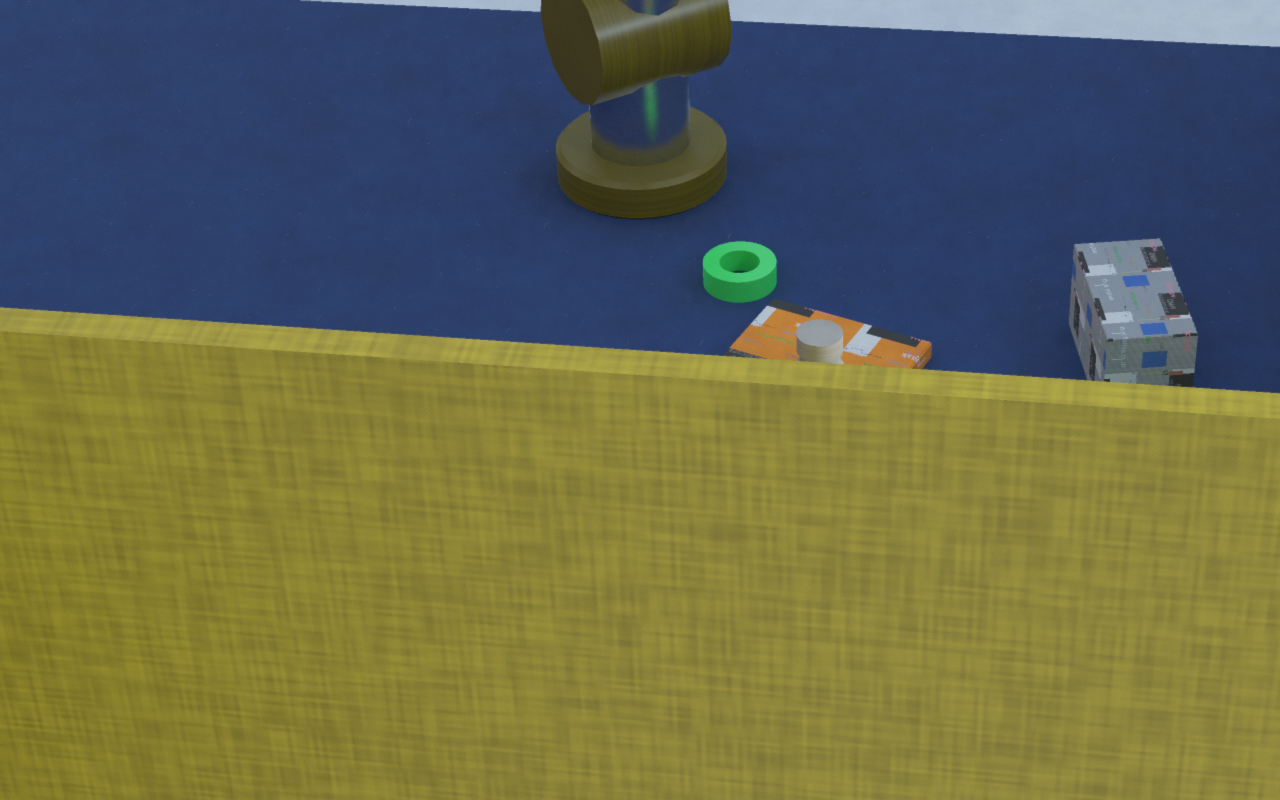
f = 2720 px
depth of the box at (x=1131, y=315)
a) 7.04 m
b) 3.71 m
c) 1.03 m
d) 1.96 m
d
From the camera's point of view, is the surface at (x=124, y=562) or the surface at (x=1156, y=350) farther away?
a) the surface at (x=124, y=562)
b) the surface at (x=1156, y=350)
b
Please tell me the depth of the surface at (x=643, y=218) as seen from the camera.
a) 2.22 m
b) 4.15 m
a
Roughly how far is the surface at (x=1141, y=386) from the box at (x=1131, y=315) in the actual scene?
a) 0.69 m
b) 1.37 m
a
